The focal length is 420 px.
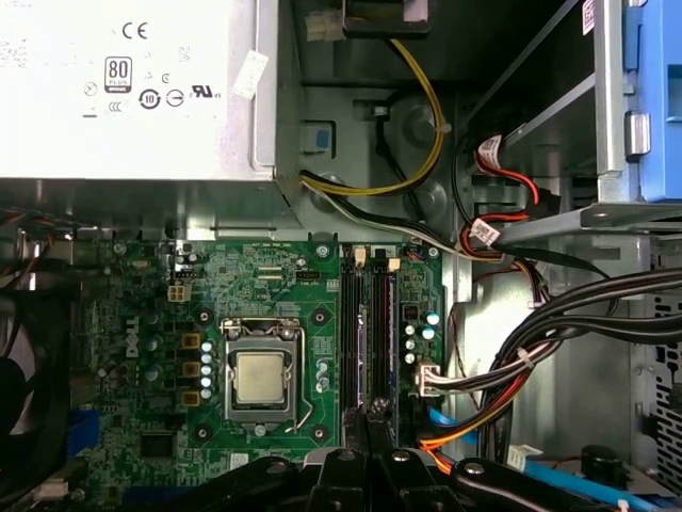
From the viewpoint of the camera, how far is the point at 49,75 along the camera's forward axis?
0.443 ft

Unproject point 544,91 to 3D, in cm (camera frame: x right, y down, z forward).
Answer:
(9.0, -7.5, 18.6)

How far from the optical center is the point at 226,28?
0.137 meters

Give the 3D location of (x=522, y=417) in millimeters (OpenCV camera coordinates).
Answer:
(128, 111, 296)

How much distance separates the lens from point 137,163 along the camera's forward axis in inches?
5.32

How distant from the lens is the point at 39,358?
210 millimetres

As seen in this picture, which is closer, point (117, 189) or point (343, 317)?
point (117, 189)

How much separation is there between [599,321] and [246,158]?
0.592ft

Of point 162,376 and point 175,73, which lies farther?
point 162,376

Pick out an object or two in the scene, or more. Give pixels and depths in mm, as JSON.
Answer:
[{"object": "processor socket", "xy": [261, 376], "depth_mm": 267}, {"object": "silver power supply", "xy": [129, 96], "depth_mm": 135}, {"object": "green motherboard", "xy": [140, 321], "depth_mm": 273}]

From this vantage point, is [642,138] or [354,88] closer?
[642,138]

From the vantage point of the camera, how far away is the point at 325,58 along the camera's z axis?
0.817ft

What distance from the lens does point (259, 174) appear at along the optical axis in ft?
0.446

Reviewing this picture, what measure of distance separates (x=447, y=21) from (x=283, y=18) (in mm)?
90

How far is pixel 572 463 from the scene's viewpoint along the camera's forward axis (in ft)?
0.919

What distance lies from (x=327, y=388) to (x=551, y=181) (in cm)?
20.7

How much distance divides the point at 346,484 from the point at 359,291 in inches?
7.18

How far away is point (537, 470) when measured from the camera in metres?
0.239
